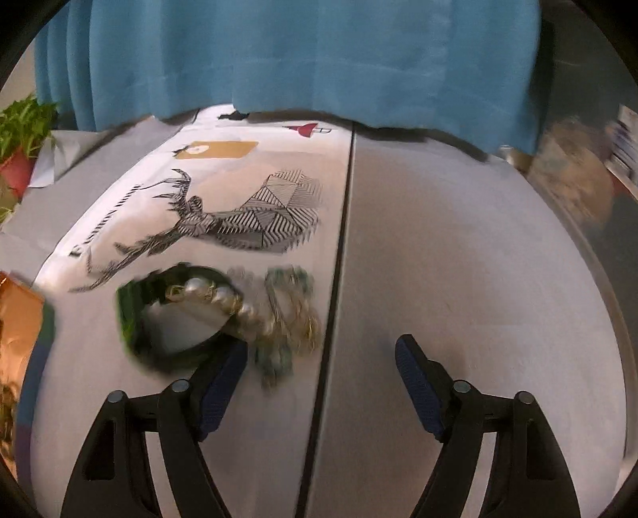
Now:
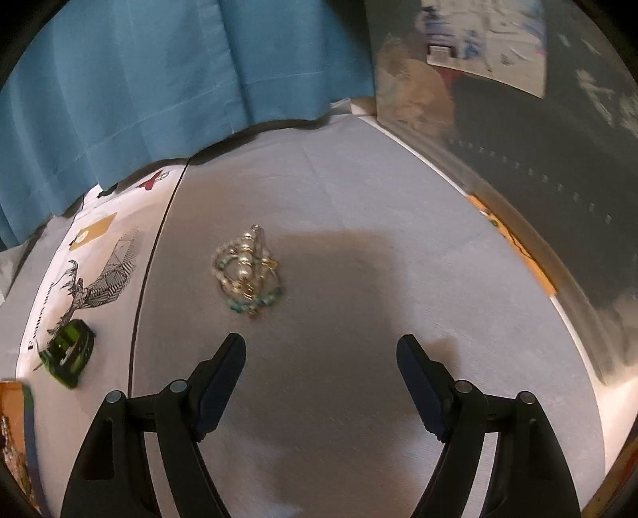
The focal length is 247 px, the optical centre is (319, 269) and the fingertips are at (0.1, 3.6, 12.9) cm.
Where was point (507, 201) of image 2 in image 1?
[619, 304]
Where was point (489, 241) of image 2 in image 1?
[607, 332]
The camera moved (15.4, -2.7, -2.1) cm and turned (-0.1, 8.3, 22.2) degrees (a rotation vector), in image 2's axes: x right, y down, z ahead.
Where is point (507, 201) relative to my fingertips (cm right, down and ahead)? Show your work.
In image 1: (619, 304)
Lens distortion: too large to triangulate
Estimated depth ~ 19.0 cm
Right of the camera ~ 19.1 cm
Down from the camera ~ -7.0 cm
From the fingertips = (right, down, depth) - fingertips = (19.1, -7.0, 19.0) - (0.1, 3.6, 12.9) = (19.0, -10.6, 6.1) cm
If I closed now, would that point be between the fingertips? no
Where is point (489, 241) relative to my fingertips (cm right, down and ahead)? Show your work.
In image 1: (607, 332)
Lens distortion: too large to triangulate
Estimated depth ~ 18.2 cm
Right of the camera ~ 15.3 cm
Down from the camera ~ -2.5 cm
From the fingertips = (right, down, depth) - fingertips = (15.3, -2.5, 18.2) - (0.1, 3.6, 12.9) = (15.2, -6.1, 5.3) cm
If I closed now, would that point be between the fingertips? no
